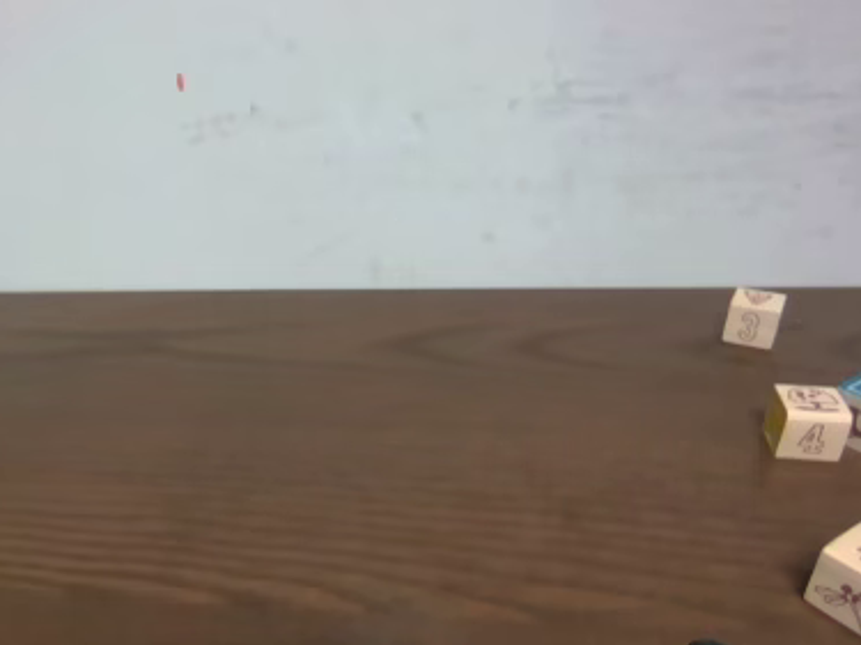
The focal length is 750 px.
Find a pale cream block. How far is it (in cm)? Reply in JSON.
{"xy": [754, 313], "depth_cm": 48.1}
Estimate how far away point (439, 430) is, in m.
0.437
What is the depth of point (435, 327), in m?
0.549
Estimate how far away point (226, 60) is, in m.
0.535
